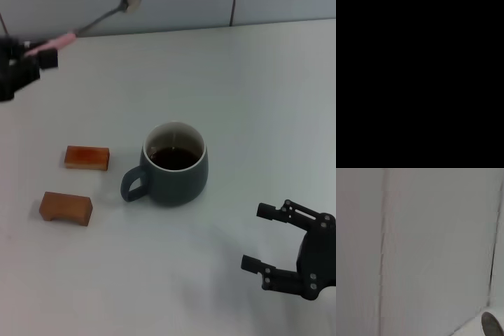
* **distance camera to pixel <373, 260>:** 0.53 m.
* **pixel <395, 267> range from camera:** 0.57 m.
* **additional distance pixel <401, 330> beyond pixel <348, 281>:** 0.13 m.
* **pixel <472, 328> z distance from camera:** 0.81 m.
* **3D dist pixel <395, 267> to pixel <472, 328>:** 0.31 m.
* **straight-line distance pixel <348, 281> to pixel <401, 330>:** 0.16 m.
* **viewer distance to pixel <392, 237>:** 0.55 m.
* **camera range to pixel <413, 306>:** 0.64 m.
